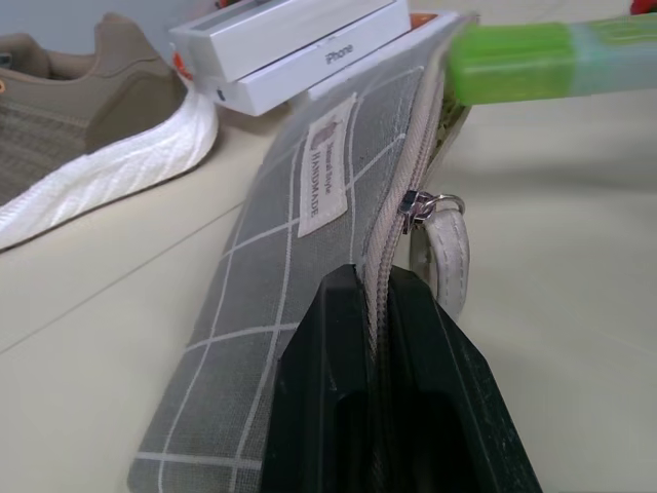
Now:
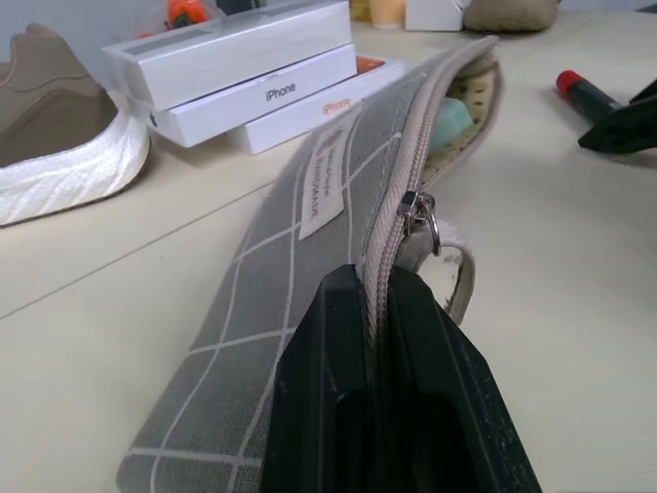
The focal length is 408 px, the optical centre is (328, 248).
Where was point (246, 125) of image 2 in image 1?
[309, 90]
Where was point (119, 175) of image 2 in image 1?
[196, 149]
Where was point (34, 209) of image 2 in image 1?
[124, 188]
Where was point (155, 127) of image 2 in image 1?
[223, 102]
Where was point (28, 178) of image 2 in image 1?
[117, 158]
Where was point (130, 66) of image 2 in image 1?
[200, 41]
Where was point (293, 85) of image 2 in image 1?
[350, 46]
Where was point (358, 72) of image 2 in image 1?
[412, 27]
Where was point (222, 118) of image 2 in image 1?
[287, 85]
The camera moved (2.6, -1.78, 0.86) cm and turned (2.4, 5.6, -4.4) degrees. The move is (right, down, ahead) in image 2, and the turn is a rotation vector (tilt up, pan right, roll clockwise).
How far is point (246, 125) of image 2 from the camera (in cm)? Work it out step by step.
Match in image 1: (309, 90)
Lens distortion: small
With the camera's turn undone = (309, 90) rotated by (-2.4, -5.6, 4.4) degrees = (281, 106)
Parallax in x = 281 - 246 = 35 px
Pixels from centre = 281 - 328 = -47 px
Depth = (focal length * move right - pixels from centre * move ahead) / parallax = (408 * 2.6 - (-47) * 0.86) / 35 = (1060.8 - (-40.42)) / 35 = 1101.22 / 35 = 31.5 cm
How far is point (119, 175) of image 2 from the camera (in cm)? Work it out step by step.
Match in image 1: (196, 149)
Lens distortion: small
With the camera's turn undone = (196, 149) rotated by (-2.4, -5.6, 4.4) degrees = (160, 152)
Parallax in x = 160 - 119 = 41 px
Pixels from centre = 160 - 328 = -168 px
Depth = (focal length * move right - pixels from centre * move ahead) / parallax = (408 * 2.6 - (-168) * 0.86) / 41 = (1060.8 - (-144.48)) / 41 = 1205.28 / 41 = 29.4 cm
